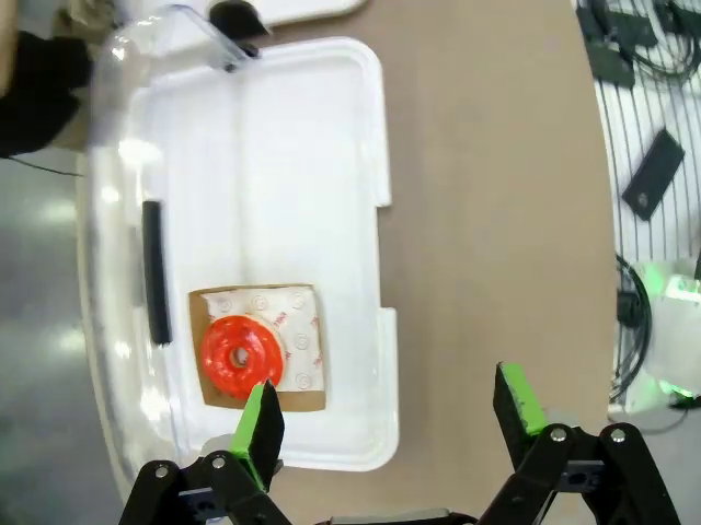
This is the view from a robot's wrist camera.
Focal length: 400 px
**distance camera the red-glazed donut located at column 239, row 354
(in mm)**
Around 412 mm

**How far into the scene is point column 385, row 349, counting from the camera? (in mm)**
Around 391 mm

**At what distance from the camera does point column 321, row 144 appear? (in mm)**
Around 401 mm

